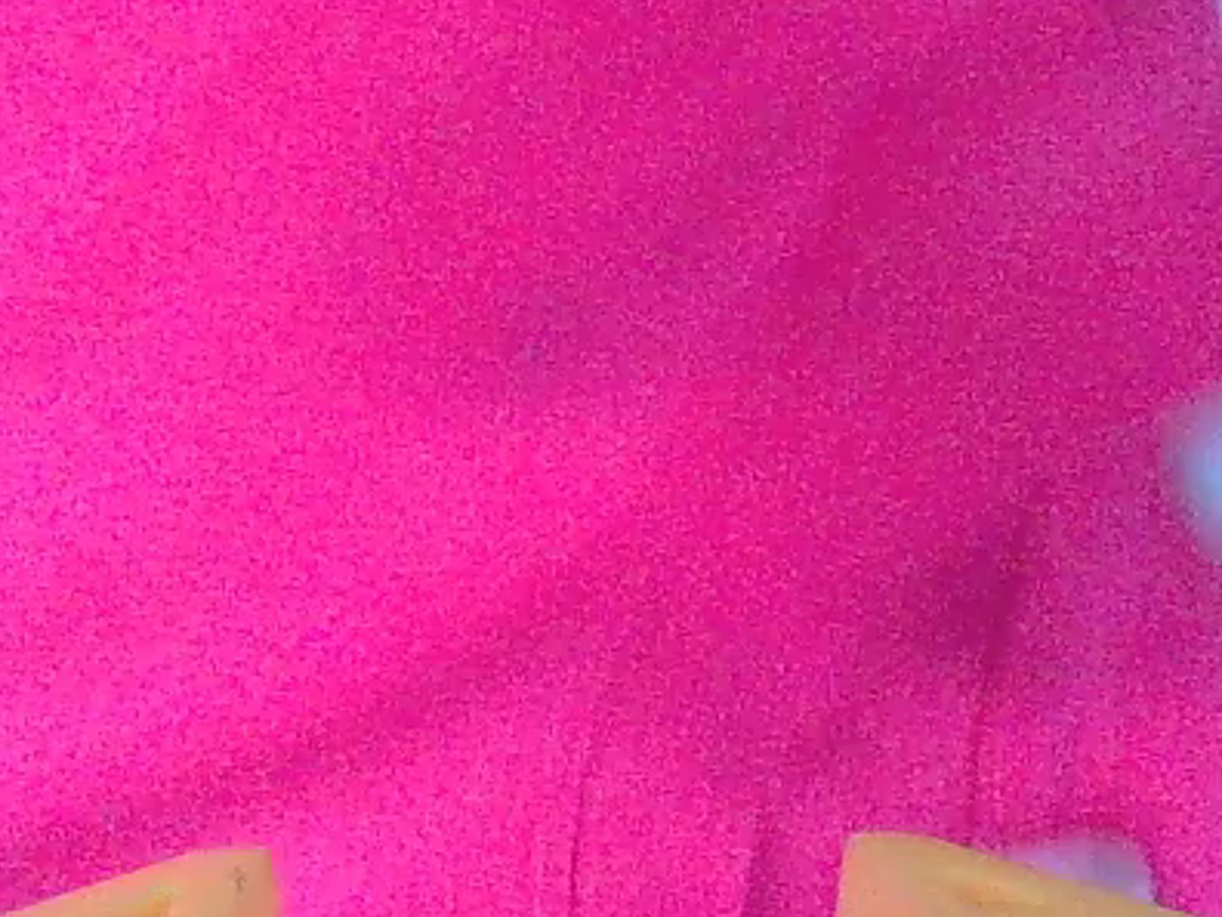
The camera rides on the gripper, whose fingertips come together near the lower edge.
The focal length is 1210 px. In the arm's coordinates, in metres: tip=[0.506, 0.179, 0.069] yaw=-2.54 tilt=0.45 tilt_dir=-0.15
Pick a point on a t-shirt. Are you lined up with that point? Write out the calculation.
T-shirt: at (430, 301)
Spot straight below the gripper: (687, 708)
Error right in the image ≈ -0.029 m
Error up in the image ≈ 0.045 m
Image right, in the arm's axes = (cos(yaw), sin(yaw)) = (cos(-2.54), sin(-2.54)) = (-0.824, -0.566)
Image up, in the arm's axes = (-sin(yaw), cos(yaw)) = (0.566, -0.824)
Move = error right × image right + error up × image up = -0.029 × (-0.824, -0.566) + 0.045 × (0.566, -0.824) = (0.049, -0.021) m
Target = tip + move = (0.506, 0.179) + (0.049, -0.021) = (0.555, 0.158) m
Distance to move = √(0.049² + (-0.021)²) = 0.053 m
Lined up (within 0.02 m)? 0.053 ≥ 0.02, so no
